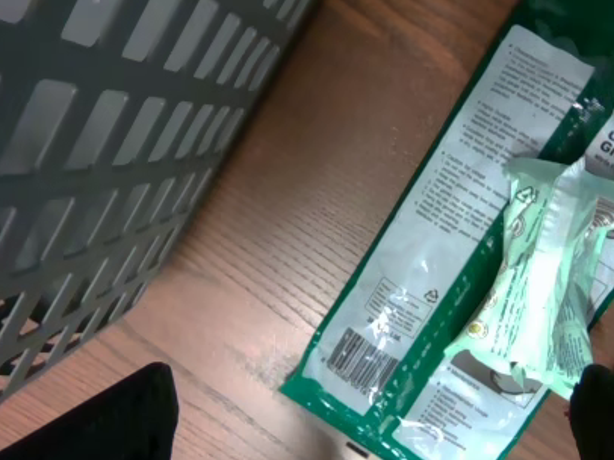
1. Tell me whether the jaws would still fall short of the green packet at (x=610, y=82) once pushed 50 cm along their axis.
No.
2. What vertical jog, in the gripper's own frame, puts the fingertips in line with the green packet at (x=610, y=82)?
Up 23 mm.
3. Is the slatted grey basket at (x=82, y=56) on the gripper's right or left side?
Left.
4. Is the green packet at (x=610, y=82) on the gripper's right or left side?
Right.
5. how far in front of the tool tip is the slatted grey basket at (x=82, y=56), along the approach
Around 49 mm.
